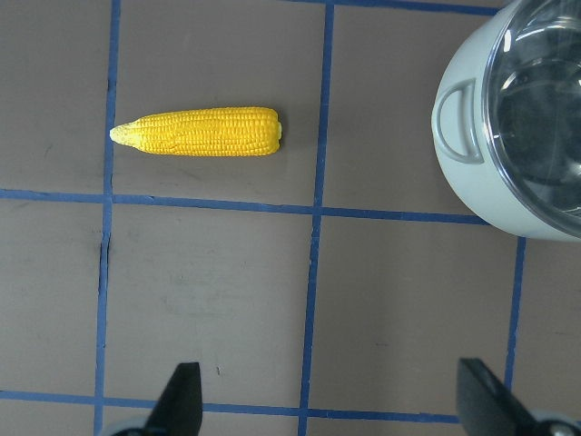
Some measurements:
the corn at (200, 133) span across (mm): 48
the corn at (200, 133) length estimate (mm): 184
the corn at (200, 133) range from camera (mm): 433
